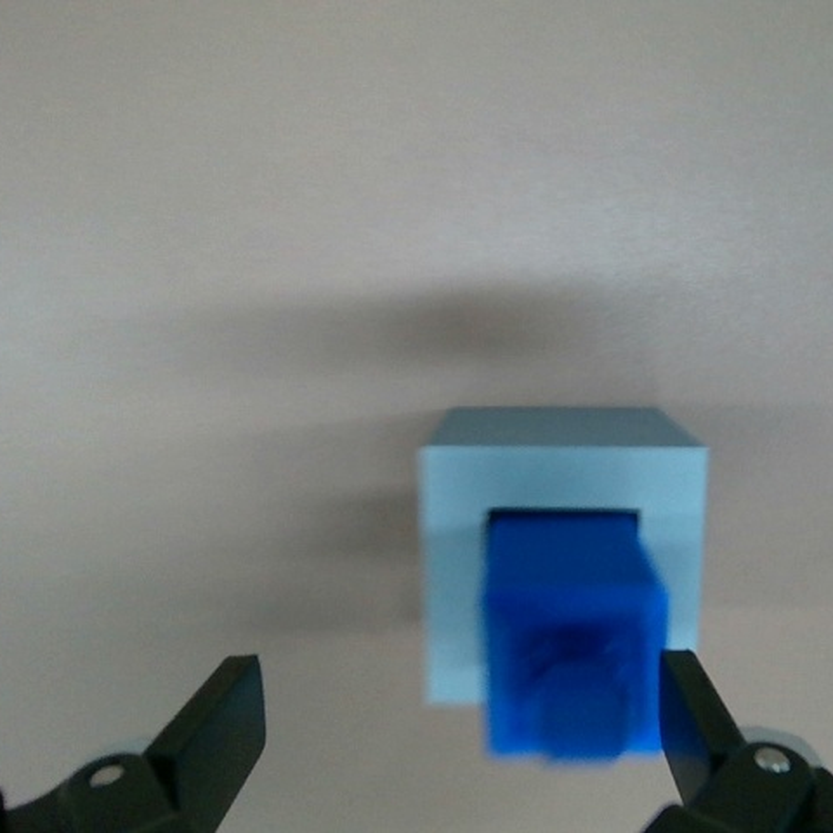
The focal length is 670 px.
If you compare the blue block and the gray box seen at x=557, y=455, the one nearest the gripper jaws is the blue block.
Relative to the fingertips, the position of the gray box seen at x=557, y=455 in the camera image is higher.
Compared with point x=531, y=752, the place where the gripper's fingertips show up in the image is higher.
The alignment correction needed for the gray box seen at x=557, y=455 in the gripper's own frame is 1.0 inches right and 1.3 inches up.
